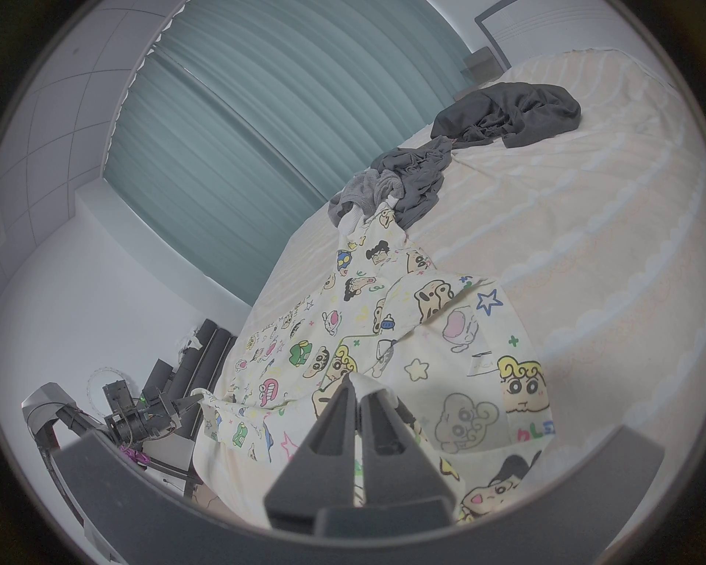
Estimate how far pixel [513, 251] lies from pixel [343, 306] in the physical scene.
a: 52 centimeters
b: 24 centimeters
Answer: b
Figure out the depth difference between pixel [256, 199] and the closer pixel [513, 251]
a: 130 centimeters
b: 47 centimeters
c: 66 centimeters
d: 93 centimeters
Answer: a
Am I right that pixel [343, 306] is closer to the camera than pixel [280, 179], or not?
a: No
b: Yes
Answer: b
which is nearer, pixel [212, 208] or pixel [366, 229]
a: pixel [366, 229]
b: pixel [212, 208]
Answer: a
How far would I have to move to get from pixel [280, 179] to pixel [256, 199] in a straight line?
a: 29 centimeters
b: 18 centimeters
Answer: a
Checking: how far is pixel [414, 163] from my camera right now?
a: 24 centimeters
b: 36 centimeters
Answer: b
